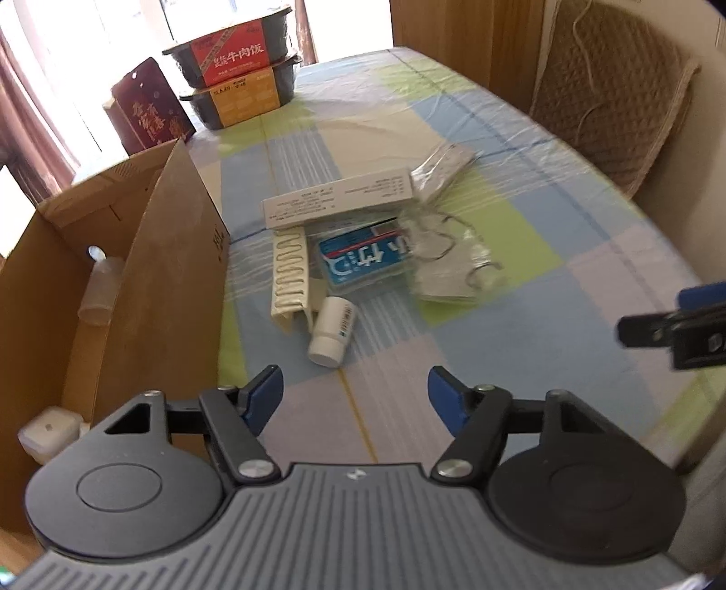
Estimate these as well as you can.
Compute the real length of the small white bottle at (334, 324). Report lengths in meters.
I make the small white bottle at (334, 324) about 0.051 m.
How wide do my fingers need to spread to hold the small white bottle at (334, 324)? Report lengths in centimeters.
My estimate is 2.7 cm.
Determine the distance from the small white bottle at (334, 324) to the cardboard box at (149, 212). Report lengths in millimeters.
They're about 148 mm apart.
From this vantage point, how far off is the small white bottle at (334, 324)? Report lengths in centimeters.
Roughly 23.8 cm.
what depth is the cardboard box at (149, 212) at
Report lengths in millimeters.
Looks like 181 mm.
